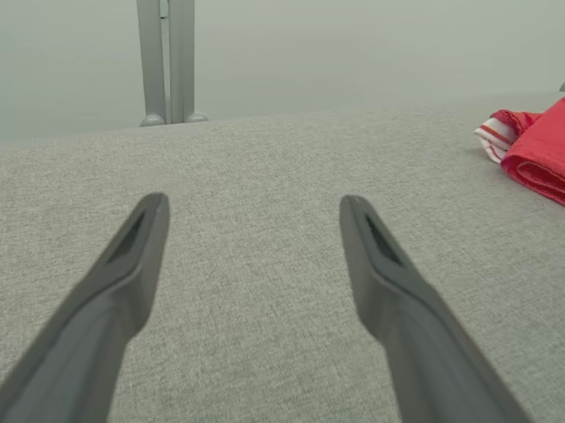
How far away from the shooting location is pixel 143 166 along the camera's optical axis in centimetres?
29.2

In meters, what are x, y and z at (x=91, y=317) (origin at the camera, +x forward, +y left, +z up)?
(0.069, 0.032, -0.017)

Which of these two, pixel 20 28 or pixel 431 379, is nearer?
pixel 431 379

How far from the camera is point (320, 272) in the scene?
8.76 inches

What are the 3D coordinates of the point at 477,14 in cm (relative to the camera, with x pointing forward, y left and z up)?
(82.4, -37.2, 37.9)

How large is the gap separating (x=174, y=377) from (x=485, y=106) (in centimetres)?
42.9

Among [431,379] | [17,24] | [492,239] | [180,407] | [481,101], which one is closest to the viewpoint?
[431,379]

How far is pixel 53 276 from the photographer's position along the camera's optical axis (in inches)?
7.83

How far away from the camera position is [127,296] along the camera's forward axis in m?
0.077

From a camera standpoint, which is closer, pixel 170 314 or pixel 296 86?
pixel 170 314

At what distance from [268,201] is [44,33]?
0.478 m

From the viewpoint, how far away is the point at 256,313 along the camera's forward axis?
0.197m

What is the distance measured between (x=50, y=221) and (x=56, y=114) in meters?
0.456

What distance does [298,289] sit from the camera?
0.212 metres

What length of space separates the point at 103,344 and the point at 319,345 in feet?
0.437

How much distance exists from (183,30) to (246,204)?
0.451m

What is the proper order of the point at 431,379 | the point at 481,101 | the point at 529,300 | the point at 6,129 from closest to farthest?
the point at 431,379 → the point at 529,300 → the point at 481,101 → the point at 6,129

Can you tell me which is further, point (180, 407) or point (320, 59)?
point (320, 59)

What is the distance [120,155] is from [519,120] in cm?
30.7

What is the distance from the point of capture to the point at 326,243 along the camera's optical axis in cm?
24.1

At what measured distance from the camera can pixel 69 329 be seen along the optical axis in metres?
0.066

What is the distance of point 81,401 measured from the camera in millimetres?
61

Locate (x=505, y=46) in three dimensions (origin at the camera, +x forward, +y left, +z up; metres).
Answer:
(0.904, -0.462, 0.345)
